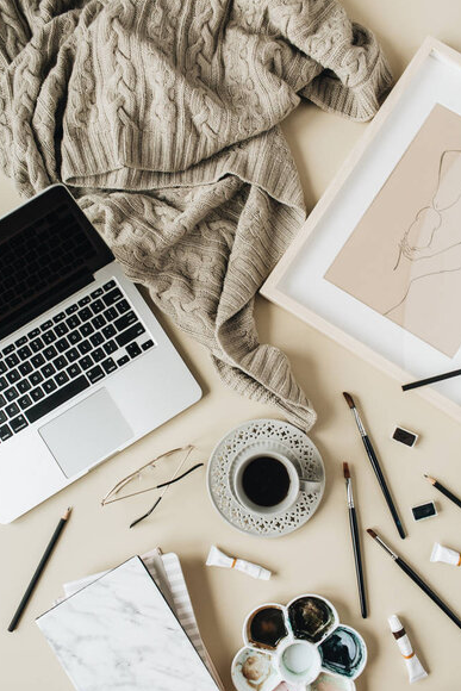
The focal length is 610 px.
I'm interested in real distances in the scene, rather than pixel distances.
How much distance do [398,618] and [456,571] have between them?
0.32ft

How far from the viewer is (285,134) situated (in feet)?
2.86

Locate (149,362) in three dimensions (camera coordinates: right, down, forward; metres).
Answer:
(-0.11, 0.02, 0.83)

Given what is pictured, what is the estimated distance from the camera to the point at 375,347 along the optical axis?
798 mm

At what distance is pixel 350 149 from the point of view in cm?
86

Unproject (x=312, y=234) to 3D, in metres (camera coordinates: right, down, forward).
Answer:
(0.11, -0.15, 0.81)

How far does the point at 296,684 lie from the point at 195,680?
126 millimetres

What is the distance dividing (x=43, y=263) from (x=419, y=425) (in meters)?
0.53

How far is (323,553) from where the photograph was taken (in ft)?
2.63

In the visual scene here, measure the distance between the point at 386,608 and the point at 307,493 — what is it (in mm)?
178

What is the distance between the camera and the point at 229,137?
2.66ft

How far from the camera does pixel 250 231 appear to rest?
811 mm

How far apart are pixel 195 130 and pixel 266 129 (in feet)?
0.31

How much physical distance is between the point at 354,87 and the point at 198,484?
0.57m

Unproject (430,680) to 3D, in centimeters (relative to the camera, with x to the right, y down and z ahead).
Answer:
(26, 43, 78)

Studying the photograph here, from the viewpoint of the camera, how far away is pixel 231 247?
84 cm

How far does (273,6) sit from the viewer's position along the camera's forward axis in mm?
812

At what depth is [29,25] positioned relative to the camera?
34.5 inches
